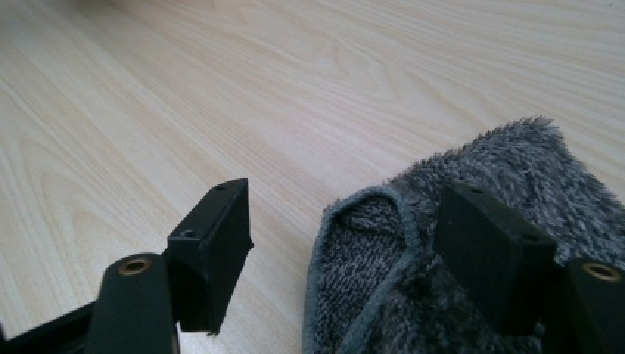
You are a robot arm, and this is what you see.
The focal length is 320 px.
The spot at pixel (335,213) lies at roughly 124 mm from the camera.
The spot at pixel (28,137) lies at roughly 202 mm from the camera.
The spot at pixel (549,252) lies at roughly 63 mm from the camera.
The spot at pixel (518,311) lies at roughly 66 mm from the camera.
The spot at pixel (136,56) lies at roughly 240 mm from the camera.
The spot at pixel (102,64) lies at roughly 239 mm from the camera.
